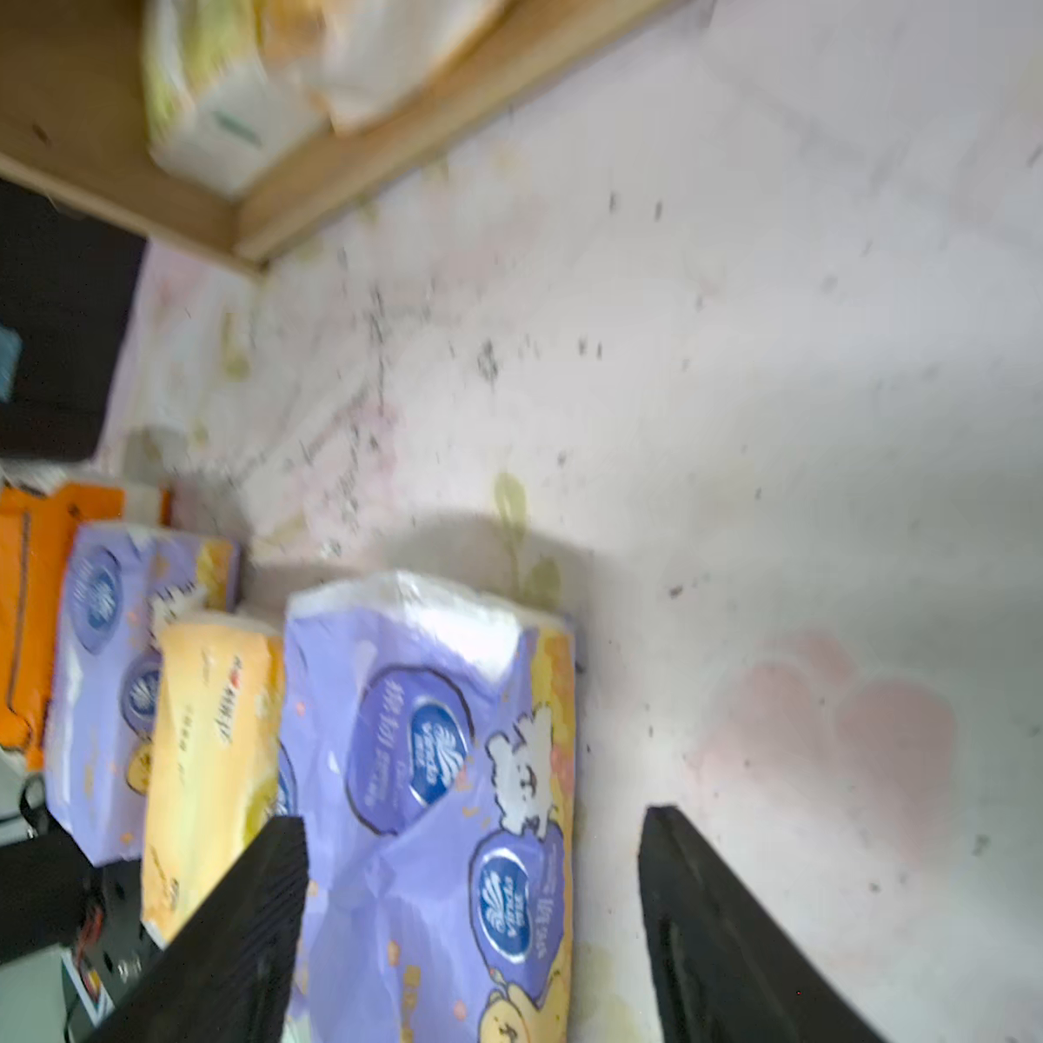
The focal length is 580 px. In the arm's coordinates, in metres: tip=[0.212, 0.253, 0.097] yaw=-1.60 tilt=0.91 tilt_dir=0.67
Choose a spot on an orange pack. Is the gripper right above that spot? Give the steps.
Orange pack: at (33, 523)
Where the gripper would land: (669, 758)
Offset right in the picture ~ -0.323 m
Offset up in the picture ~ 0.082 m
Picture right, in the arm's axes = (cos(yaw), sin(yaw)) = (cos(-1.60), sin(-1.60)) = (-0.029, -1.000)
Picture up, in the arm's axes = (-sin(yaw), cos(yaw)) = (1.000, -0.029)
Move = offset right * picture right + offset up * picture up = -0.323 * (-0.029, -1.000) + 0.082 * (1.000, -0.029) = (0.091, 0.321) m
Target = tip + move = (0.212, 0.253) + (0.091, 0.321) = (0.303, 0.574) m
Length of the move = sqrt(0.091**2 + 0.321**2) = 0.334 m
Lined up (within 0.02 m)? 0.334 >= 0.02, so no
